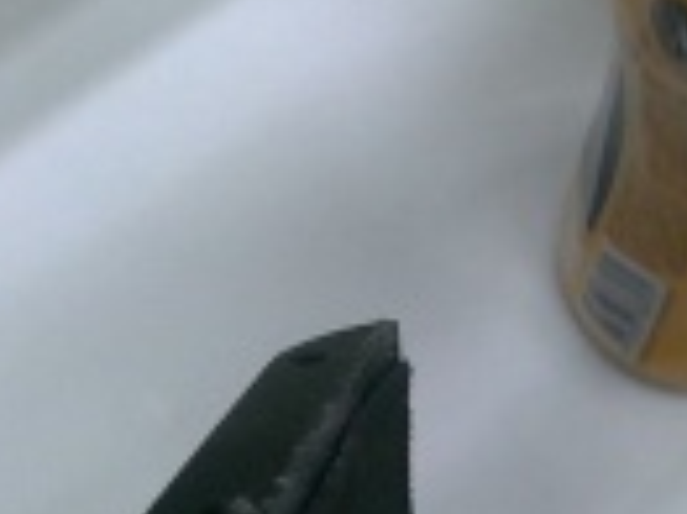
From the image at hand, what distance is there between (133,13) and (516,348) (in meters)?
0.119

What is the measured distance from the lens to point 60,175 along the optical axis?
10.61 inches

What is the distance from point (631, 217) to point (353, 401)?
112mm

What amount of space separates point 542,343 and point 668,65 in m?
0.106

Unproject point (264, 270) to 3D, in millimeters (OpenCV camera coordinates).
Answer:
(-15, 3, 254)

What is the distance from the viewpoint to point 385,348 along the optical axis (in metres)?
0.097

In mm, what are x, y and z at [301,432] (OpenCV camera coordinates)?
(-3, 12, 83)

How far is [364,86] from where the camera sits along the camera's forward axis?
26.9 cm

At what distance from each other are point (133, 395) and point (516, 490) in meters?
0.080

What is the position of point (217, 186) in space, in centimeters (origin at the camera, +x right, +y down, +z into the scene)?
(-2.5, -1.5, 26.4)

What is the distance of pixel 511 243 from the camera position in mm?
248

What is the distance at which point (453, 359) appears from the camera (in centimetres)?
24.0

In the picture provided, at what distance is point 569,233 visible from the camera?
0.731 feet

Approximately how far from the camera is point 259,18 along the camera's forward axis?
0.280 metres

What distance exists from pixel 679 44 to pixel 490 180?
0.398 ft

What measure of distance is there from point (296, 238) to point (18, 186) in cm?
6.1

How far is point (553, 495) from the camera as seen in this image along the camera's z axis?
0.739ft

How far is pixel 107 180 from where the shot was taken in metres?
0.268
